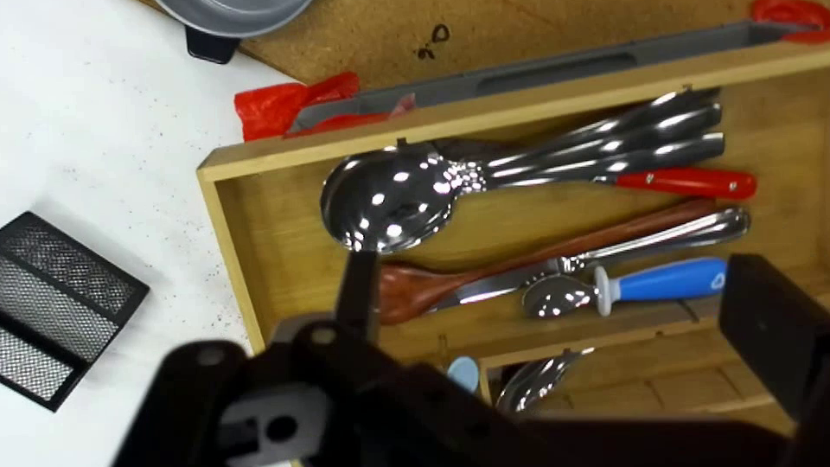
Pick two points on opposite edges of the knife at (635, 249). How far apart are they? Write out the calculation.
Physical span: about 19.8 cm
Edge pixels: (433, 307), (749, 218)
Span in pixels = sqrt((749 - 433)^2 + (307 - 218)^2) = 328 px
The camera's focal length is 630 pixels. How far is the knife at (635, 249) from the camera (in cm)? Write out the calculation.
Depth = focal length * physical span / span in pixels = 630 * 19.8 / 328 = 38.0 cm
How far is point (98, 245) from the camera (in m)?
0.495
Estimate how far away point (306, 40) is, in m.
0.455
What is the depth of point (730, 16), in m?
0.466
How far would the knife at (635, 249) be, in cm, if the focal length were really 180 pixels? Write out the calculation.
Depth = focal length * physical span / span in pixels = 180 * 19.8 / 328 = 10.9 cm
